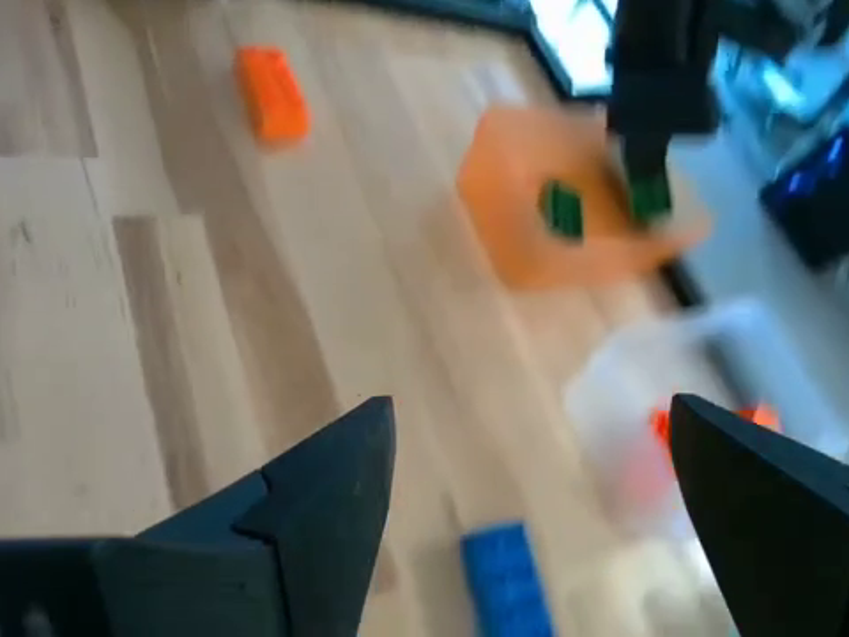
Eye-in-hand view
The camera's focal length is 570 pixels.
Along where the gripper points, the separation between its tips and the green studded plastic brick at [563, 209] is 0.37 m.
The sideways correction needed to align the end effector with the green studded plastic brick at [563, 209] is 0.05 m right.
To point right at the blue block at [503, 577], I need to shift 0.00 m left and 0.17 m down.
Depth-wise, along the approach, the blue block at [503, 577] lies in front of the fingers by 0.13 m.
